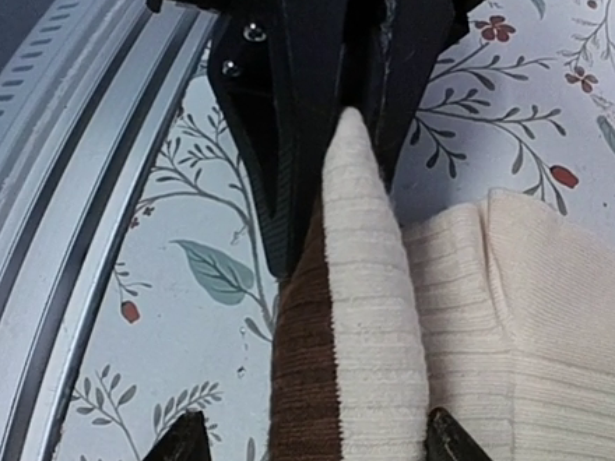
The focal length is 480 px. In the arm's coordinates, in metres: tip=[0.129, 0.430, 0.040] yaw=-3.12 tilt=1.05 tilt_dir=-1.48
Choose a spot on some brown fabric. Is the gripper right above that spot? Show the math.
Brown fabric: at (306, 439)
Where the gripper would land: (313, 431)
Error right in the image ≈ 0.001 m
Error up in the image ≈ -0.003 m
Image right, in the arm's axes = (cos(yaw), sin(yaw)) = (cos(-3.12), sin(-3.12)) = (-1.000, -0.022)
Image up, in the arm's axes = (-sin(yaw), cos(yaw)) = (0.022, -1.000)
Move = error right × image right + error up × image up = 0.001 × (-1.000, -0.022) + (-0.003) × (0.022, -1.000) = (-0.001, 0.003) m
Goal = tip + move = (0.129, 0.430) + (-0.001, 0.003) = (0.128, 0.433) m
Length of the move = √((-0.001)² + 0.003²) = 0.003 m
Lined up (within 0.02 m)? 0.003 < 0.02, so yes
